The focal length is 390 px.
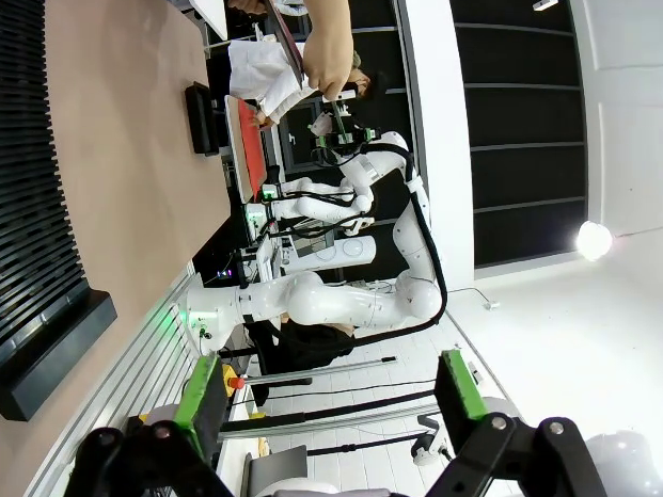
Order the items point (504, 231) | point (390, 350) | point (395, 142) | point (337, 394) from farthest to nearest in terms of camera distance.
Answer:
point (504, 231) > point (390, 350) > point (337, 394) > point (395, 142)

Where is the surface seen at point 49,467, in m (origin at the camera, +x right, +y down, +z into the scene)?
(-0.390, 0.301, 0.367)

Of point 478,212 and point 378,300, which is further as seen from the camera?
point 478,212

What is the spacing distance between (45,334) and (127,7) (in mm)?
555

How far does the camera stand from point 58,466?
1.256ft

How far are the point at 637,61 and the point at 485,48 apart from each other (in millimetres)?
2222

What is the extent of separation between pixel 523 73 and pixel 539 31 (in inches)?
30.52

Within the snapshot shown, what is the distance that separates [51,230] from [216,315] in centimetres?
76.8

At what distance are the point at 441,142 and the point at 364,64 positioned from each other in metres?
1.446

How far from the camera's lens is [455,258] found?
5.346 m

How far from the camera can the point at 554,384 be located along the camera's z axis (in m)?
3.239

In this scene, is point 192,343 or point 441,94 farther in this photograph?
point 441,94

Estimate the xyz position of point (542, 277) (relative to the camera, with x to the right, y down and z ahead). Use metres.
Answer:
(3.188, 0.438, 5.235)

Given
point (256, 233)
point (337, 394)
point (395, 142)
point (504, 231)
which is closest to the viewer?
point (395, 142)

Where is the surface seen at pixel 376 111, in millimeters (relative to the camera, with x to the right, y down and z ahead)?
(596, -1830, 4924)

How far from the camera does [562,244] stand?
18.620ft

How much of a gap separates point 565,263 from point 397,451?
14.256 feet

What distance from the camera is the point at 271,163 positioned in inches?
164.63

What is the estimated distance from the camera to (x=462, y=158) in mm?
4913

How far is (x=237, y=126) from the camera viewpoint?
2.092 metres

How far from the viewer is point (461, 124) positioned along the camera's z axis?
187.71 inches

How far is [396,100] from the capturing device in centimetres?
488.3

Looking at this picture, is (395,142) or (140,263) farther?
(395,142)
